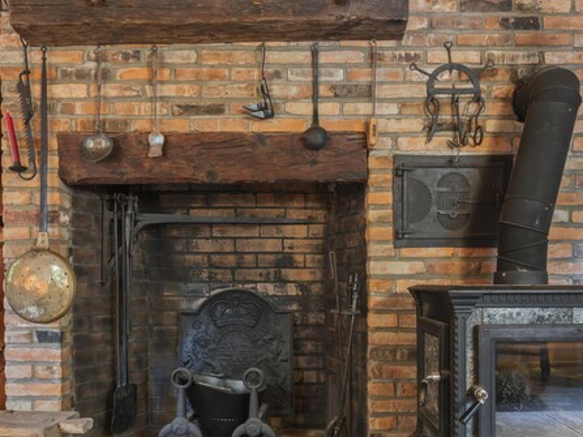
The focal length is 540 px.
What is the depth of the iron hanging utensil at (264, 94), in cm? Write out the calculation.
Edge pixels: (261, 43), (270, 118)
True size ~ 33.7 cm
Size in the image = sqrt((270 - 261)**2 + (118 - 43)**2) = 76 px
Depth = focal length * true size / size in the image = 540 * 33.7 / 76 = 239.4 cm
